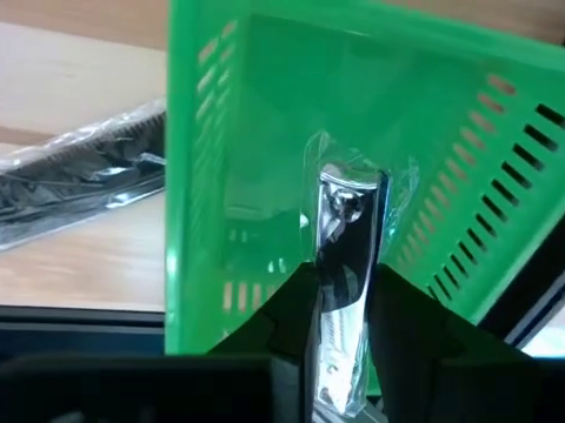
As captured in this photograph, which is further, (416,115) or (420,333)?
(416,115)

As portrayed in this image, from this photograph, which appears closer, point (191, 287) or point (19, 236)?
point (191, 287)

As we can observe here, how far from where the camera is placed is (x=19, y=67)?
0.426 feet

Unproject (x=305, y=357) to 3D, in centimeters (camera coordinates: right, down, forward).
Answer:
(0.4, 2.4, 6.2)

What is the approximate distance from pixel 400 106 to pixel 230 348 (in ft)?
0.361

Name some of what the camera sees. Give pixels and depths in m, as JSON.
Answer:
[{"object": "dark comb", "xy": [54, 176], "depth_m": 0.155}, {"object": "green bin", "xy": [447, 129], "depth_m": 0.142}, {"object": "small silvery sachet", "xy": [345, 254], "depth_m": 0.094}]

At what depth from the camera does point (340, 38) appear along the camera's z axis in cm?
12.4

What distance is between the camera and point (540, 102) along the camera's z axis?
0.352 ft

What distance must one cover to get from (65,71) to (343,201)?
0.345 ft

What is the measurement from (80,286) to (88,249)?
2.8 cm

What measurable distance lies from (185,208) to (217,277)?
92mm

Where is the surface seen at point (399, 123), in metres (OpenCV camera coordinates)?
(0.044, -0.033, 0.142)

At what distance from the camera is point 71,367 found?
37 millimetres

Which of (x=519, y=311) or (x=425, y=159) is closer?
(x=425, y=159)

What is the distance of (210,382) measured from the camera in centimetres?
3.6

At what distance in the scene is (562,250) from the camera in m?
0.174

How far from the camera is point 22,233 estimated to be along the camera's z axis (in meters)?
0.172

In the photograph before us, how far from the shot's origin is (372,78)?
131 millimetres
